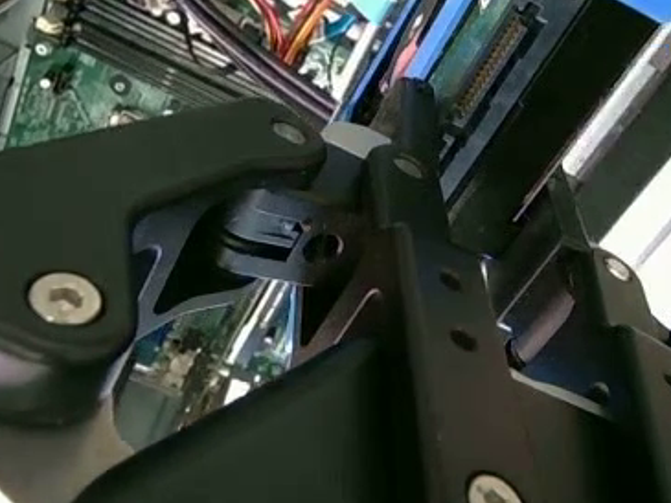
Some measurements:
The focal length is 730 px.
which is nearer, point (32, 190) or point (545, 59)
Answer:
point (32, 190)
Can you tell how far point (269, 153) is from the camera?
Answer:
approx. 104mm
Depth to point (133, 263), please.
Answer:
approx. 79mm
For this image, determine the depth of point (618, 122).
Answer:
approx. 223mm
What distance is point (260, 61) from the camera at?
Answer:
approx. 321mm
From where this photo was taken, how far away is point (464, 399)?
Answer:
approx. 74mm
